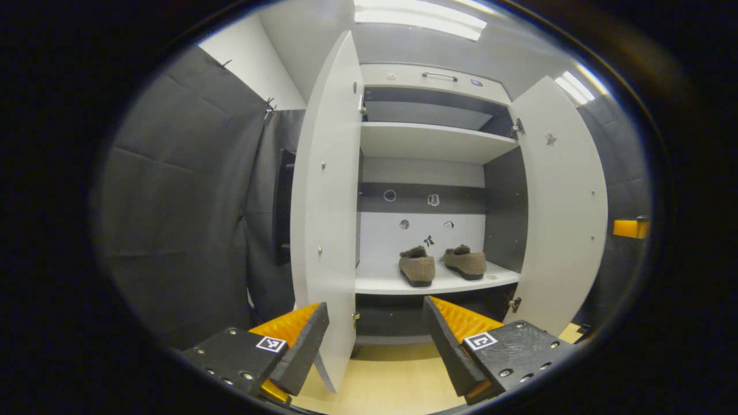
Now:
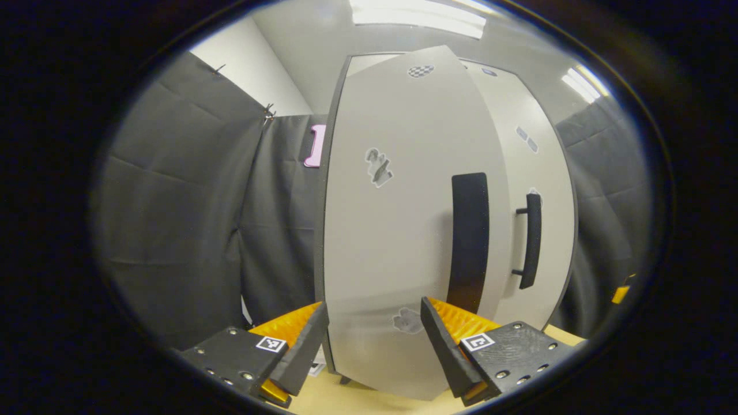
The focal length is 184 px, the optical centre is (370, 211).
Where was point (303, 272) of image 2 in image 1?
hidden
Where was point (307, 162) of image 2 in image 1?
hidden
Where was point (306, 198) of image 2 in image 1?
hidden
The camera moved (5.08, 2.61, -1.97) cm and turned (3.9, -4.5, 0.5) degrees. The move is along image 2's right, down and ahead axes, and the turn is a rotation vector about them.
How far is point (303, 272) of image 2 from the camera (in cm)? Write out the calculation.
Match in image 1: hidden, so can't triangulate
Estimated depth ≈ 91.4 cm
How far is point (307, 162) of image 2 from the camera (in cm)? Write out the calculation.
Match in image 1: hidden, so can't triangulate
Estimated depth ≈ 98.3 cm
